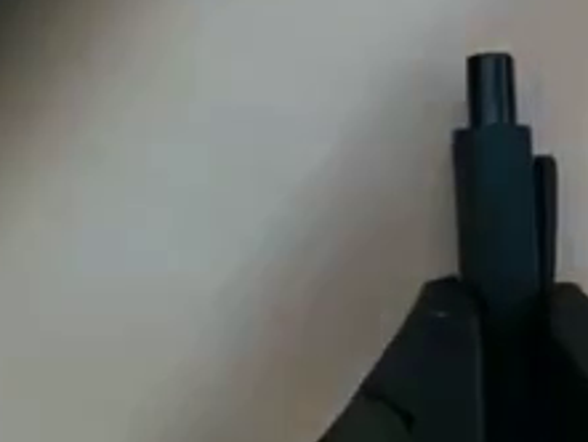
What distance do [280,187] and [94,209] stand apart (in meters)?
0.022

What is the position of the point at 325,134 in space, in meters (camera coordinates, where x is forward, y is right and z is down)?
(0.105, 0.004, -0.011)

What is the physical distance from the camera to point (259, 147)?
10.5cm

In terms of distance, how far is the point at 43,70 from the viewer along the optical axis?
109 millimetres

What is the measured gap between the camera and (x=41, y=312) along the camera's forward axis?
108 mm

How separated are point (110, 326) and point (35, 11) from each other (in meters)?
0.039

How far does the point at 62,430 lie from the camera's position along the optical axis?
0.350ft

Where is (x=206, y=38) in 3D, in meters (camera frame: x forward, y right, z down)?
(0.107, -0.010, -0.022)

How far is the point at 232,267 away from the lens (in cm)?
10.5

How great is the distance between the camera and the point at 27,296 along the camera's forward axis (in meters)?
0.108

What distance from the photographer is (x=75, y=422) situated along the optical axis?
0.107m

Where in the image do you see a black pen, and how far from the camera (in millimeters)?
(493, 169), 96 millimeters

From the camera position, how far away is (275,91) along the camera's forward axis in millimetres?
105

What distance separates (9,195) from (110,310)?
18 millimetres

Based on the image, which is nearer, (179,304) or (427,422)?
(427,422)

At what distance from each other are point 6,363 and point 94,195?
0.071ft
